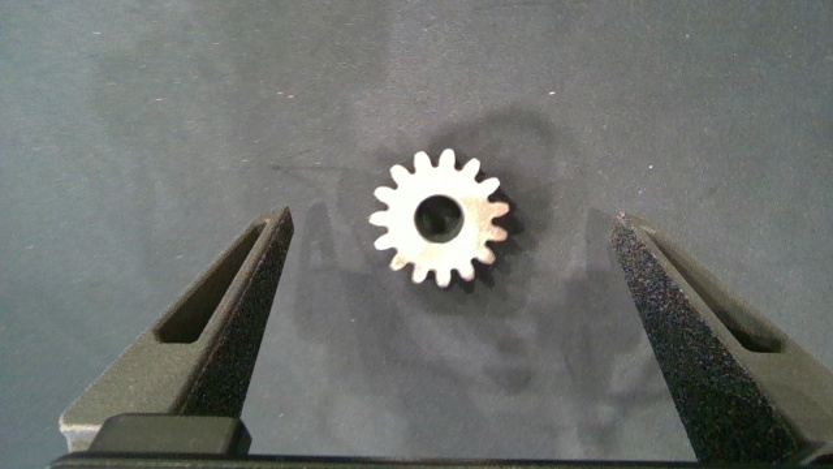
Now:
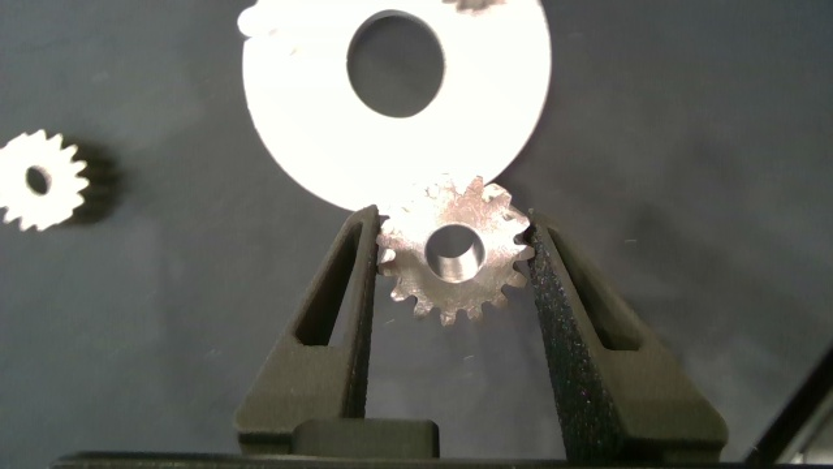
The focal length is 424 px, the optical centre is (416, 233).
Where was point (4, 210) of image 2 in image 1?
out of view
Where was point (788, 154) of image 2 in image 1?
out of view
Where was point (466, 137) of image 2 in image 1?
out of view
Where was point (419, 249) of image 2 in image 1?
moved
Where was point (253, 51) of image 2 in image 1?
out of view
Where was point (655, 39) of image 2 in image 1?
out of view
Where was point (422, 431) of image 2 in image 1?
on the gripper
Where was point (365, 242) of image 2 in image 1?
on the gripper
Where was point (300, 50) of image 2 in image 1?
out of view
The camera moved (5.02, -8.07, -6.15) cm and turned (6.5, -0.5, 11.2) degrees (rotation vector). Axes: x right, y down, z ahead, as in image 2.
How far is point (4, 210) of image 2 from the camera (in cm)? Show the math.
Match in image 1: out of view, so can't triangulate
Depth ≈ 21.0 cm
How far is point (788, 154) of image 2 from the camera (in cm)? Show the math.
Match in image 1: out of view, so can't triangulate
Depth ≈ 19.9 cm
